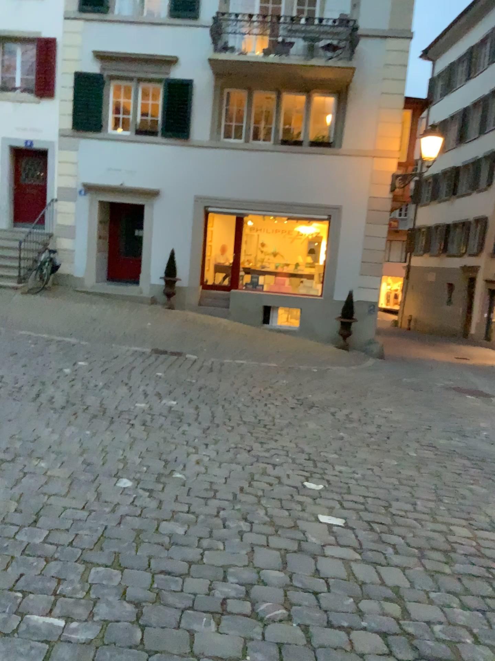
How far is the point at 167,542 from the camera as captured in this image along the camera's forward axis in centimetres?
259

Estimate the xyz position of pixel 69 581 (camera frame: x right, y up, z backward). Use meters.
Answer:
(-0.70, -1.02, -2.18)

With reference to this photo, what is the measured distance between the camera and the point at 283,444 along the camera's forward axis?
4.51m

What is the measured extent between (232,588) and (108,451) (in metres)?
1.63

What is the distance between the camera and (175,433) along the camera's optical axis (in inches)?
170

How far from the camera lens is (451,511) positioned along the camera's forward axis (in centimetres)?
361

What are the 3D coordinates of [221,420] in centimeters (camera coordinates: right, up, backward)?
(-22, -87, -490)

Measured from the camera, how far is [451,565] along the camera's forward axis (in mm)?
2822

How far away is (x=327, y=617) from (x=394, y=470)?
221 cm

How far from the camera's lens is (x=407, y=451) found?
189 inches

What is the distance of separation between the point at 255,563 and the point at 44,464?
4.80 ft

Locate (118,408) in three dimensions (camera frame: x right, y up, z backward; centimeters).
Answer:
(-110, -73, -474)

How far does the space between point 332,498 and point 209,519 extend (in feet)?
3.09

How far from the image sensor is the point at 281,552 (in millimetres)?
2666

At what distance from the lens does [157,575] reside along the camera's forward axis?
7.56 ft

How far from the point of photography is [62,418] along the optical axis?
4.18 m
